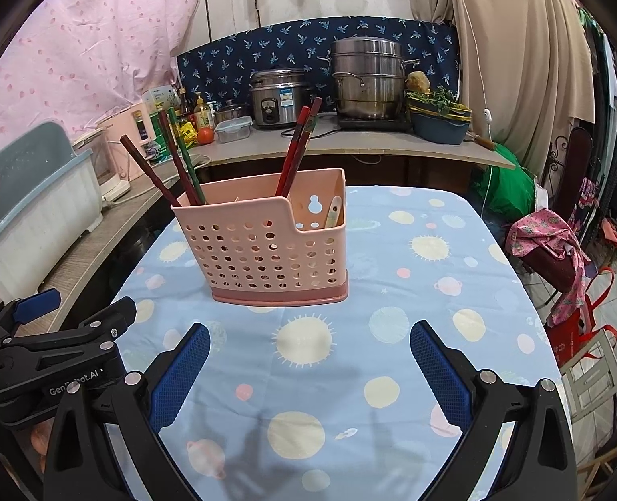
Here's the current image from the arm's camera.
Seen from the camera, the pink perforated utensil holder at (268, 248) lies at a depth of 0.25m.
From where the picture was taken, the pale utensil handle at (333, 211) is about 0.28m away.
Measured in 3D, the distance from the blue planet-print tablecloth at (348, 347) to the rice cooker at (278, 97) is 0.92m.
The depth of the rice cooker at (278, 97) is 0.83m.
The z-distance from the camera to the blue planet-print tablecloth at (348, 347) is 0.25m.
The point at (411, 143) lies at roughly 0.70m from the camera.
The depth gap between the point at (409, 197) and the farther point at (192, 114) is 0.50m.
